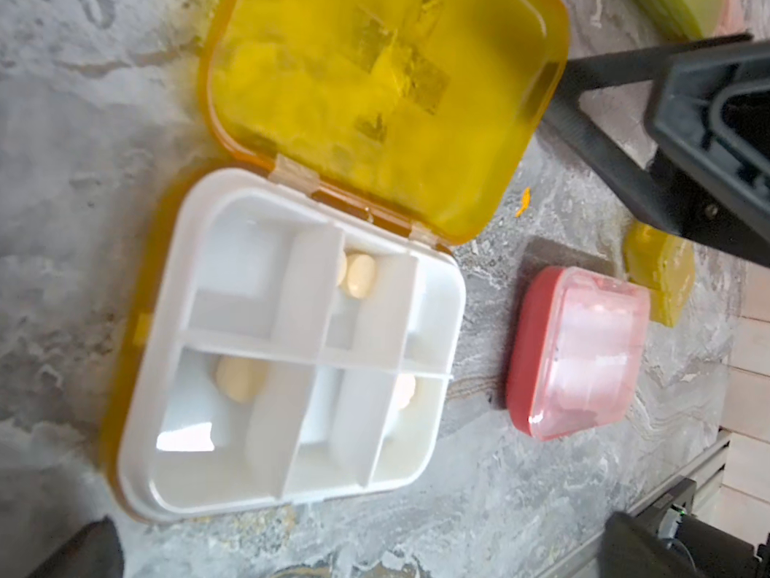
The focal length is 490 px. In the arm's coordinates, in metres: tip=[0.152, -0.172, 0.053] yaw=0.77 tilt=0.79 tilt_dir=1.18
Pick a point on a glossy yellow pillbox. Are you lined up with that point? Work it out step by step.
Glossy yellow pillbox: at (386, 52)
Going straight down, the gripper lands at: (292, 484)
Gap right in the picture ≈ 0.046 m
Gap up in the picture ≈ 0.095 m
Picture right, in the arm's axes = (cos(yaw), sin(yaw)) = (cos(0.77), sin(0.77)) = (0.718, 0.696)
Picture up, in the arm's axes = (-sin(yaw), cos(yaw)) = (-0.696, 0.718)
Move = gap right × picture right + gap up × picture up = 0.046 × (0.718, 0.696) + 0.095 × (-0.696, 0.718) = (-0.033, 0.100) m
Goal = tip + move = (0.152, -0.172) + (-0.033, 0.100) = (0.119, -0.072) m
Distance to move = √((-0.033)² + 0.100²) = 0.105 m
Lined up (within 0.02 m)? 0.105 ≥ 0.02, so no
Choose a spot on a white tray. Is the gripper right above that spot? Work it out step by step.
White tray: at (319, 441)
Going straight down, the gripper lands at: (292, 484)
Gap right in the picture ≈ 0.015 m
Gap up in the picture ≈ 0.000 m
Picture right, in the arm's axes = (cos(yaw), sin(yaw)) = (cos(0.77), sin(0.77)) = (0.718, 0.696)
Picture up, in the arm's axes = (-sin(yaw), cos(yaw)) = (-0.696, 0.718)
Move = gap right × picture right + gap up × picture up = 0.015 × (0.718, 0.696) + 0.000 × (-0.696, 0.718) = (0.011, 0.010) m
Goal = tip + move = (0.152, -0.172) + (0.011, 0.010) = (0.163, -0.162) m
Distance to move = √(0.011² + 0.010²) = 0.015 m
Lined up (within 0.02 m)? 0.015 < 0.02, so yes
